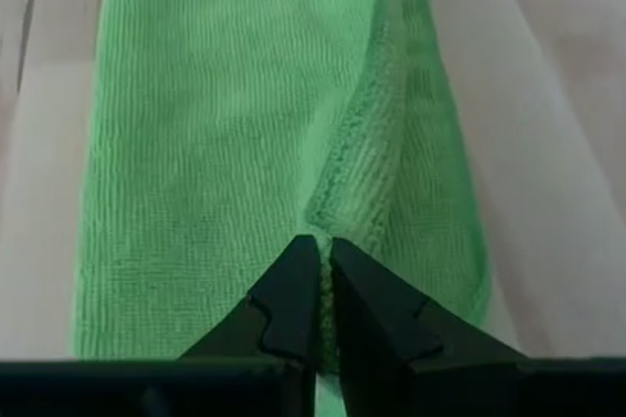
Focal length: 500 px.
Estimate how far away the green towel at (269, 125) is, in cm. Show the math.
Physical span ≈ 13.5 cm
Edges: (92, 125), (455, 125)
Span in the image = 455 − 92 = 363 px
Depth = focal length × physical span / span in the image = 500 × 13.5 / 363 = 18.6 cm
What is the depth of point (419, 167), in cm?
16.7
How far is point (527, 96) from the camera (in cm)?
18.8
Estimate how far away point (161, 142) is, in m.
0.181
